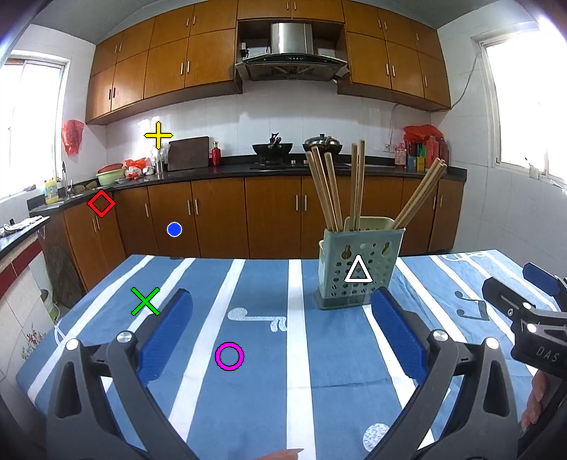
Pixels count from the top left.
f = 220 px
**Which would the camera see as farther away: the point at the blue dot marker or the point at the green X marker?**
the point at the blue dot marker

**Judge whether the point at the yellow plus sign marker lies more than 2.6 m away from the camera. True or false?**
false

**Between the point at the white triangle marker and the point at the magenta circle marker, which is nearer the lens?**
the point at the magenta circle marker

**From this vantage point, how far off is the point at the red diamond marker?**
about 1.2 m

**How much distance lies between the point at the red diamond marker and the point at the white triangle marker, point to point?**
about 1.8 m

